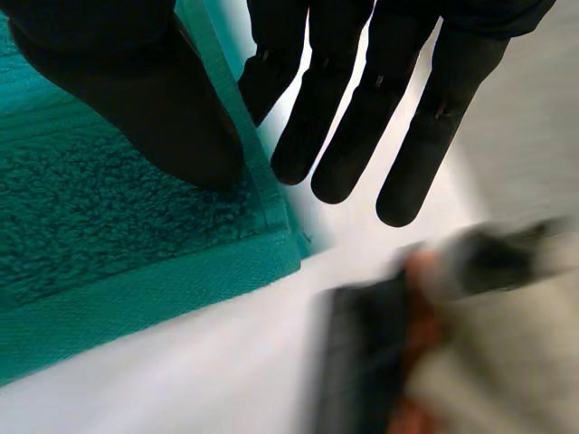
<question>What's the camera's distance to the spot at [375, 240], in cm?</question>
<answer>35.9 cm</answer>
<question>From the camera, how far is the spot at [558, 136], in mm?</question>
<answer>494 mm</answer>
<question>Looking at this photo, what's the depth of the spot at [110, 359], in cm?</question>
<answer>17.5 cm</answer>
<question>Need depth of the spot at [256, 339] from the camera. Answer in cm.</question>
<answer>23.2 cm</answer>
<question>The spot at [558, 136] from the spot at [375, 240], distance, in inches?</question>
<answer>13.7 in</answer>
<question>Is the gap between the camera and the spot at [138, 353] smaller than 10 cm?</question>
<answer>no</answer>
